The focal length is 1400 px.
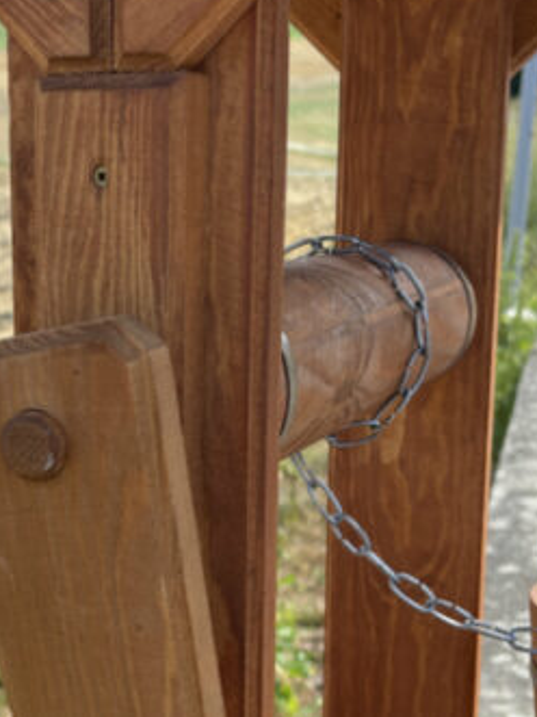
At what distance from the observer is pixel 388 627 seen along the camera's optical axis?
174 cm

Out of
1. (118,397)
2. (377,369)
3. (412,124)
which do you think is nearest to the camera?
(118,397)

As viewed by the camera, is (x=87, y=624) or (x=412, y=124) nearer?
(x=87, y=624)

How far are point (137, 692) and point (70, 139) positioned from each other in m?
0.34

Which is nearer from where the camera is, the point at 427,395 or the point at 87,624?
the point at 87,624

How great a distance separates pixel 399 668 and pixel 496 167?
614 mm

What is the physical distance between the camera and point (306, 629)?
4.32 m

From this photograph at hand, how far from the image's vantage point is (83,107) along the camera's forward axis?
861 mm

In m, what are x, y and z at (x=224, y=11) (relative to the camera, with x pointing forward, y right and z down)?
(0.84, -0.03, -0.20)

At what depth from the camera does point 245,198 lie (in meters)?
0.88

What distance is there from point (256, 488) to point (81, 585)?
149mm

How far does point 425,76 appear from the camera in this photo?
163 centimetres

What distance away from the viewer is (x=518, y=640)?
4.94 feet

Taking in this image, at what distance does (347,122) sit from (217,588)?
0.88 m

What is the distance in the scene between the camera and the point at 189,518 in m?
0.83

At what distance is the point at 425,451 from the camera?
67.0 inches

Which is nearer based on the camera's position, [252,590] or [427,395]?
[252,590]

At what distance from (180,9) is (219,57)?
0.05 metres

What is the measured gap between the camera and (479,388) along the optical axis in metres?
1.68

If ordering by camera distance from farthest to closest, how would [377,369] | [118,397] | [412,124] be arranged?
[412,124], [377,369], [118,397]

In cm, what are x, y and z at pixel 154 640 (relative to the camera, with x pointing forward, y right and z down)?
(83, -7, 17)

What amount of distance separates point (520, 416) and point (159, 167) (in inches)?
220

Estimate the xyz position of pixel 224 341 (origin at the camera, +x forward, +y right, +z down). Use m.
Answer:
(0.90, -0.03, -0.01)
